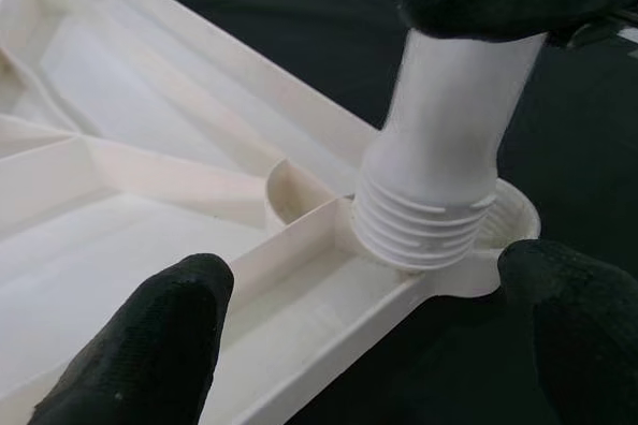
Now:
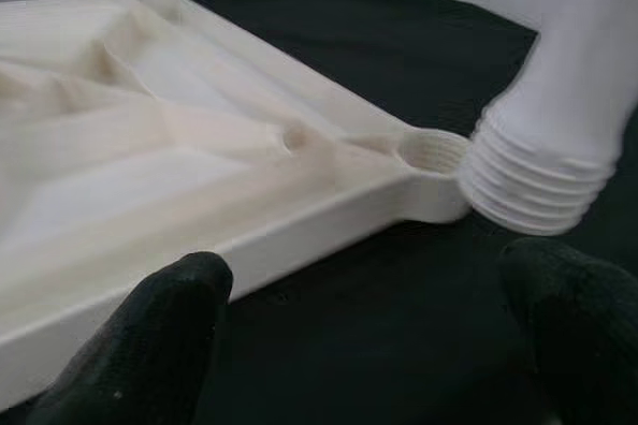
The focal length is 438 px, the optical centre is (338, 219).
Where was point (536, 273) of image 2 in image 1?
on the gripper
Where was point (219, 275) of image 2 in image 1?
on the gripper
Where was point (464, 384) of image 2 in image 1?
out of view
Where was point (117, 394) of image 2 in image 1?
on the gripper
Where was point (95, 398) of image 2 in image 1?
on the gripper
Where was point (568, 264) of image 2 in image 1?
on the gripper
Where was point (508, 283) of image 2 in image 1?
on the gripper
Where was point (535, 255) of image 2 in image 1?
on the gripper
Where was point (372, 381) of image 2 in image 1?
out of view
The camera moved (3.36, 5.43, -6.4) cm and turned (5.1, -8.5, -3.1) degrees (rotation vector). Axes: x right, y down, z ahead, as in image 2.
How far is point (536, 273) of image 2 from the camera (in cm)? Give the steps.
Match in image 1: it moves with the camera, so can't triangulate
Estimated depth ≈ 8.6 cm
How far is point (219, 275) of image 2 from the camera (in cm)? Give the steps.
Match in image 1: it moves with the camera, so can't triangulate
Estimated depth ≈ 9.2 cm
